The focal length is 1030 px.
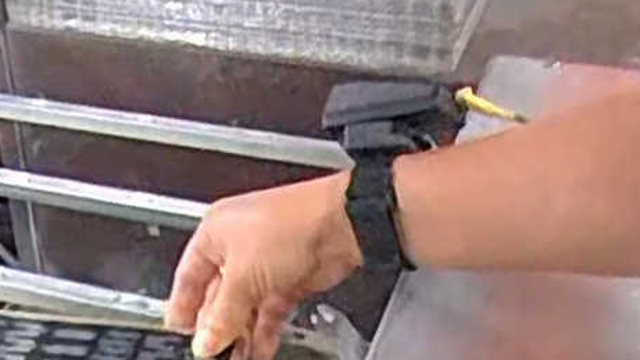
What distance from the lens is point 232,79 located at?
3.065 feet

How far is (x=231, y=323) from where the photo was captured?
0.563 meters

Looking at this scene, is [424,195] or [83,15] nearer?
[424,195]

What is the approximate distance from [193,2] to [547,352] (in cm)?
51.8

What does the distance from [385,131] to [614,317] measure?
150 mm

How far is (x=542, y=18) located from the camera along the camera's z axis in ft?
3.328

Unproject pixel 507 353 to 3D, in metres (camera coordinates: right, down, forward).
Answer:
(0.091, 0.084, 0.511)

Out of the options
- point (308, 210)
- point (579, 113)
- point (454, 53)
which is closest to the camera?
point (579, 113)

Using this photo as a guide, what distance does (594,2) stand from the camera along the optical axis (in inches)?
42.03

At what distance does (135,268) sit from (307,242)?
2.439 feet

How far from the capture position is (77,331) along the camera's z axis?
0.593 m

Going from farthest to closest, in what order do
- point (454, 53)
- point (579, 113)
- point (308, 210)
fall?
point (454, 53), point (308, 210), point (579, 113)

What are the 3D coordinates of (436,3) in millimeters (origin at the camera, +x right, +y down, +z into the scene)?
(95, -144, 835)

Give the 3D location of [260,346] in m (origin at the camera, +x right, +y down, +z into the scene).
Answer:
(-0.034, 0.093, 0.584)

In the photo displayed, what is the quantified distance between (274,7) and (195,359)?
1.324ft

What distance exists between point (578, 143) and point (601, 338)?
4.26 inches

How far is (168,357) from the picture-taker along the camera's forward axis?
22.52 inches

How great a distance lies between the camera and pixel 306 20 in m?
0.889

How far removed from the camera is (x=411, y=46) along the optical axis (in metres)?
0.864

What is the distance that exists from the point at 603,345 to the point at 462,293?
73 mm

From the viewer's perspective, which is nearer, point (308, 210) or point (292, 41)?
point (308, 210)

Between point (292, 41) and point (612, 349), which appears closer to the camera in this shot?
point (612, 349)

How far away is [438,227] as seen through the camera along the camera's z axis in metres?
0.506
